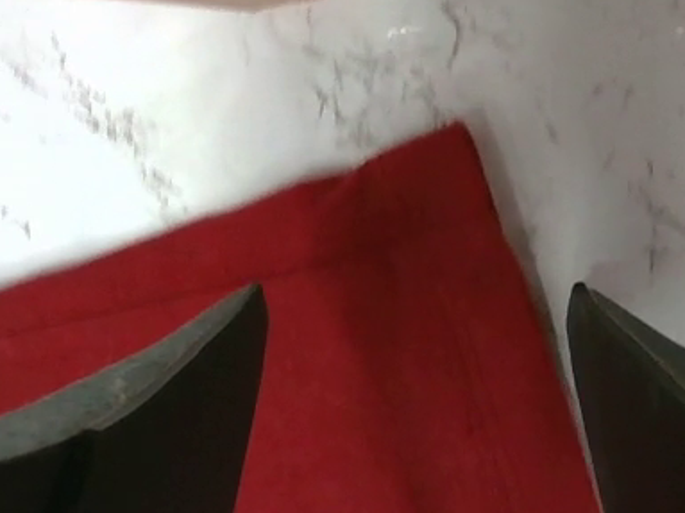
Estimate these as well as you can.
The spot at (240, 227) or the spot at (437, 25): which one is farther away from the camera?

the spot at (240, 227)

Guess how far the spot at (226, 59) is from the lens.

~17.3 centimetres

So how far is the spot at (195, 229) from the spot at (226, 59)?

~4.4 centimetres

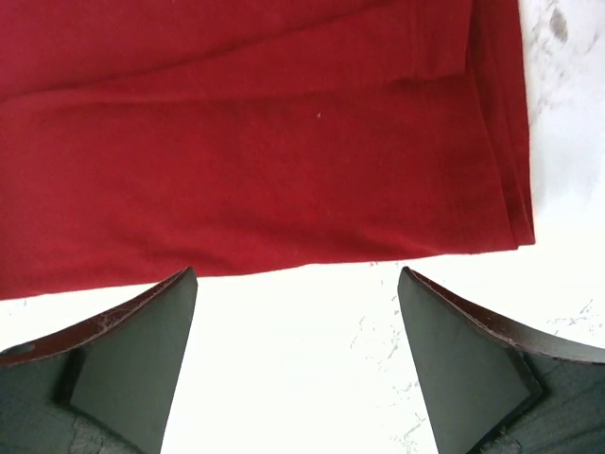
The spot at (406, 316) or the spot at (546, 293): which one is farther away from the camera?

the spot at (546, 293)

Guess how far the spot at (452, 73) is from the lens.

~17.1 centimetres

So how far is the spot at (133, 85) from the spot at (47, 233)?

~15.3 centimetres

